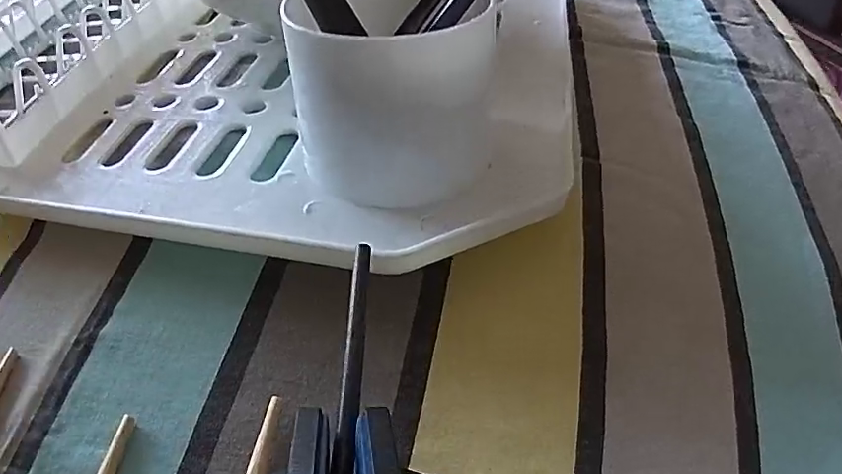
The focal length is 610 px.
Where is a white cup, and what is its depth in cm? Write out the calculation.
Pixel: (391, 113)
Endpoints: (293, 86), (489, 86)
Size in the image = 489 − 293 = 196 px
Real size ≈ 6.0 cm
Distance = focal length × real size / size in the image = 610 × 6.0 / 196 = 18.7 cm
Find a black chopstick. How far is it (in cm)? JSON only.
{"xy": [331, 10], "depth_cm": 18.8}
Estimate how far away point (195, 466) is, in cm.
15.6
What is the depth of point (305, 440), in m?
0.11
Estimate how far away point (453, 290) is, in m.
0.19
